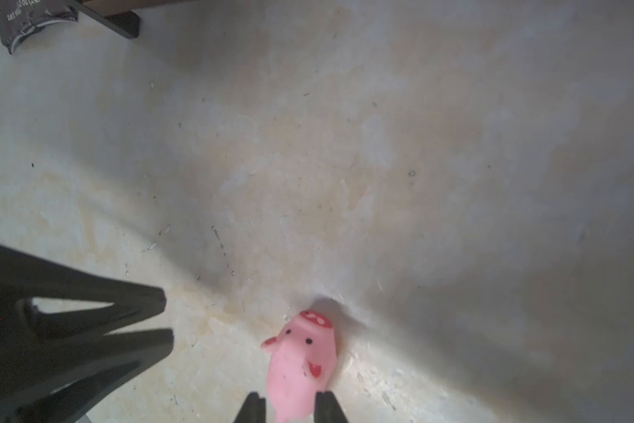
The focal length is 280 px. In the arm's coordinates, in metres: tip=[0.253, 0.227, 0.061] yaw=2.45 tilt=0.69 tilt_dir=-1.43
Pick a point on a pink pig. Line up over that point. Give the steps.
Pink pig: at (303, 345)
Spot straight below the gripper: (355, 343)
Gap right in the picture ≈ -0.015 m
Gap up in the picture ≈ 0.004 m
Picture right, in the arm's axes = (cos(yaw), sin(yaw)) = (cos(2.45), sin(2.45)) = (-0.770, 0.638)
Picture up, in the arm's axes = (-sin(yaw), cos(yaw)) = (-0.638, -0.770)
Move = gap right × picture right + gap up × picture up = -0.015 × (-0.770, 0.638) + 0.004 × (-0.638, -0.770) = (0.009, -0.013) m
New position = tip + move = (0.253, 0.227) + (0.009, -0.013) = (0.262, 0.214) m
Length of the move = √(0.009² + (-0.013)²) = 0.016 m
Lined up to begin with (within 0.02 m)? 0.016 < 0.02, so yes
